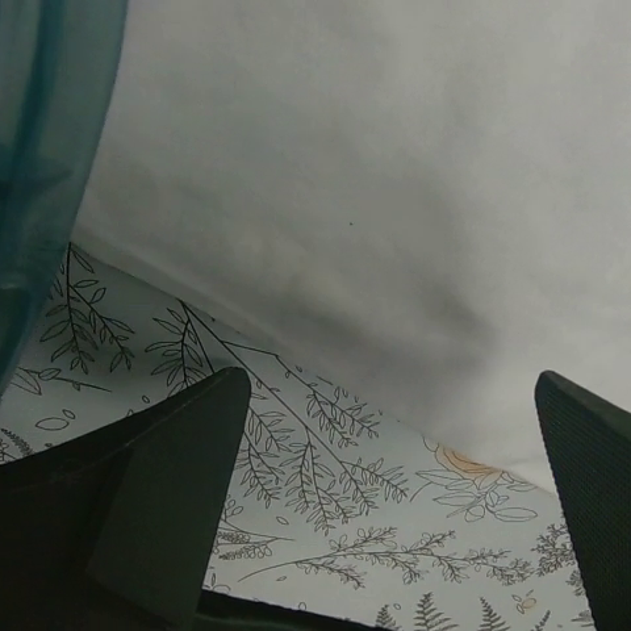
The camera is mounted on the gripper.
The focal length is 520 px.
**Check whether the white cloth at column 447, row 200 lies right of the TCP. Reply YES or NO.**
YES

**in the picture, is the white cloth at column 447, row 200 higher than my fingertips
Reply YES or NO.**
YES

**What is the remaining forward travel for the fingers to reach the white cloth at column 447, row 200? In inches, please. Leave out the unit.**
1.4

